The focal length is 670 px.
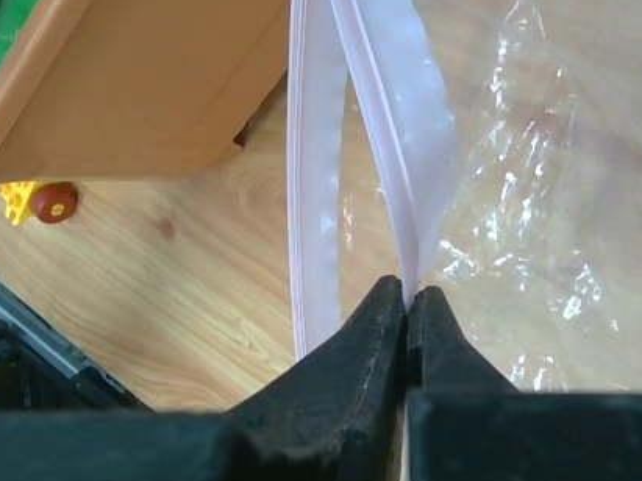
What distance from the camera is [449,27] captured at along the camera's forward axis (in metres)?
0.33

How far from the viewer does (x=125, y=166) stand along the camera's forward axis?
350mm

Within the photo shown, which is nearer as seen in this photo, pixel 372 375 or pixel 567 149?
pixel 372 375

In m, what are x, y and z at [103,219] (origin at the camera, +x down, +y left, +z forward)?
(-0.015, 0.148, 0.499)

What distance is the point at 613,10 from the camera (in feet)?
0.93

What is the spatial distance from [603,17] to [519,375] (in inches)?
6.86

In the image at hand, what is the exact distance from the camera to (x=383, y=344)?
0.10 meters

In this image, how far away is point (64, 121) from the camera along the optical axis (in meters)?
0.30

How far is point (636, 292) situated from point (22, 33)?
10.46 inches

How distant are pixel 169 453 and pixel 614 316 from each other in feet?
0.96

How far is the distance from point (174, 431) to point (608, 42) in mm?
304

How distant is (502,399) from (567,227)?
287 mm

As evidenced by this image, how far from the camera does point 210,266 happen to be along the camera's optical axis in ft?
1.44

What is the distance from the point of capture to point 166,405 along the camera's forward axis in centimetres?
46.6

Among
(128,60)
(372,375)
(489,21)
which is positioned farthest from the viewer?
(489,21)

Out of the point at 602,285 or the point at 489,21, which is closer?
the point at 602,285

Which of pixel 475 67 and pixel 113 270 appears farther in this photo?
pixel 113 270

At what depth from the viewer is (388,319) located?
0.12 m

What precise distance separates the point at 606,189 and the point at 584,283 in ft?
0.15

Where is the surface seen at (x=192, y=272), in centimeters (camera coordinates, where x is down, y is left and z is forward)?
(2.0, 7.9, 44.9)

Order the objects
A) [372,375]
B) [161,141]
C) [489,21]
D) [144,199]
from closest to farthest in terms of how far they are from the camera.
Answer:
1. [372,375]
2. [489,21]
3. [161,141]
4. [144,199]

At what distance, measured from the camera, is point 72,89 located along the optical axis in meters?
0.28

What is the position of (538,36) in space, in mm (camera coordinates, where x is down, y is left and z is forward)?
(-98, -104, 306)
